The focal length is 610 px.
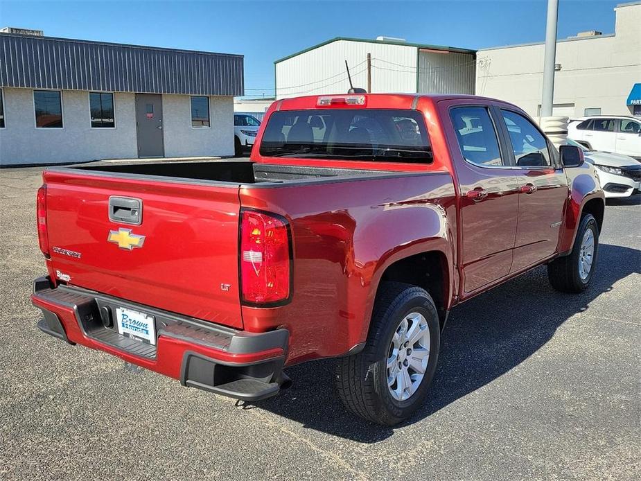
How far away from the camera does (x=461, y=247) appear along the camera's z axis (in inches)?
154

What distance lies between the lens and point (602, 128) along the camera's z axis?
1706 cm

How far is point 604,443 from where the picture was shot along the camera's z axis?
10.7ft

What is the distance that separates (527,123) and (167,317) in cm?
355

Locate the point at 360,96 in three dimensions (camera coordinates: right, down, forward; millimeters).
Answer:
(297, -1061, 4465)

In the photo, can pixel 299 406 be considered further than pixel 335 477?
Yes

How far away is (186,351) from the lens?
108 inches

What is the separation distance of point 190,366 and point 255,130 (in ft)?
84.3

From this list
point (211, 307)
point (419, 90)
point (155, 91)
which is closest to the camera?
point (211, 307)

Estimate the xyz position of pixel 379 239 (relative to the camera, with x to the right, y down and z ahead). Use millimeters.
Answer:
(303, -5, 3113)

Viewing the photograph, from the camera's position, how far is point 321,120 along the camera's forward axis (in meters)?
4.72

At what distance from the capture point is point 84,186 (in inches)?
130

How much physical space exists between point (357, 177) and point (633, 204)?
12.0 meters

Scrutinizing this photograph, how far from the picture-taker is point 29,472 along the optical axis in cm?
294

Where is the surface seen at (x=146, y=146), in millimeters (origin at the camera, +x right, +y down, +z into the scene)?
(-7061, -3812, 24562)

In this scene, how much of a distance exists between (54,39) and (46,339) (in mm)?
19694

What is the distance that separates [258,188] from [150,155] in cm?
2325

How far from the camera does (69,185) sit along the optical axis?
134 inches

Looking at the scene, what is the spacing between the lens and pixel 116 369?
4141 mm

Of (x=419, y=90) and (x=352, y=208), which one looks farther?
(x=419, y=90)

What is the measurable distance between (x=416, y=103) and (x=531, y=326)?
2.29 metres

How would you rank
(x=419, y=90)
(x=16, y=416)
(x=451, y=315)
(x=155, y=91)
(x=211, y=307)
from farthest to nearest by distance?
(x=419, y=90)
(x=155, y=91)
(x=451, y=315)
(x=16, y=416)
(x=211, y=307)

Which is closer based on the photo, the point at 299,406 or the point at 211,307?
the point at 211,307
